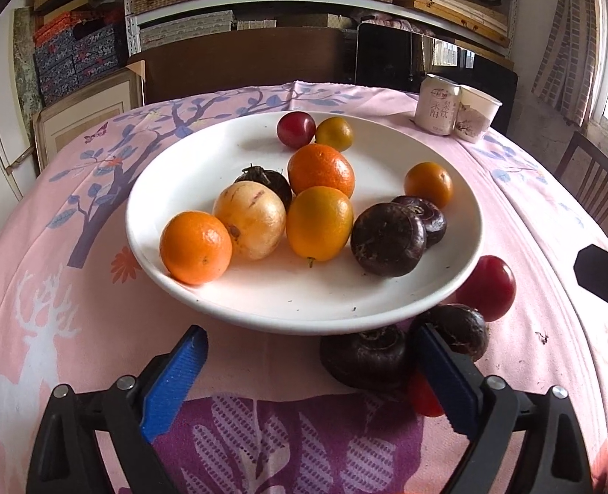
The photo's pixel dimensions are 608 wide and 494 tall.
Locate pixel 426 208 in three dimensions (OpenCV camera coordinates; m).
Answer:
(0.080, -0.026, 0.158)

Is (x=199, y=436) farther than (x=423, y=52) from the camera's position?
No

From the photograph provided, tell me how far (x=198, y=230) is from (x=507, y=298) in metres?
0.17

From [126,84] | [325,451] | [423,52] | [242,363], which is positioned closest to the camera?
[325,451]

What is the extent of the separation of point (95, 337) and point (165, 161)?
145 mm

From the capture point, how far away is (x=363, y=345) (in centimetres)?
10.1

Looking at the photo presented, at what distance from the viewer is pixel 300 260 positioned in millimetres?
151

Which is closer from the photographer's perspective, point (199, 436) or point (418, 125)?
point (199, 436)

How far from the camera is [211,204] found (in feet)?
0.62

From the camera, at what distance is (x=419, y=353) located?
0.321ft

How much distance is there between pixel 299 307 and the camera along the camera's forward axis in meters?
0.13

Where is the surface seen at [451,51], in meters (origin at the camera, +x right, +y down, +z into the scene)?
(1.301, -1.769, 1.584)

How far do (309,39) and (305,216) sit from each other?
1.06m

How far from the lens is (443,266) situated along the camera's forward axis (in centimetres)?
13.6

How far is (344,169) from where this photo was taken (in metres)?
0.16

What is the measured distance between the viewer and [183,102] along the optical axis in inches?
15.32

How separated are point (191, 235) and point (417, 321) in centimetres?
10.9

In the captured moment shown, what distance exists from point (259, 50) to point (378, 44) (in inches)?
73.97

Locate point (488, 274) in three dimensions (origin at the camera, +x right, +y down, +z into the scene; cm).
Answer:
(10.4, 1.4, 12.2)

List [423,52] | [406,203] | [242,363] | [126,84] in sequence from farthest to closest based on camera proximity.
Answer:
[423,52] > [126,84] > [406,203] > [242,363]

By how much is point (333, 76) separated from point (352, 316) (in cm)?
109.9

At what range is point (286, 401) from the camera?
10.7 centimetres

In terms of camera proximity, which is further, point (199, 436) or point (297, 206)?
point (297, 206)
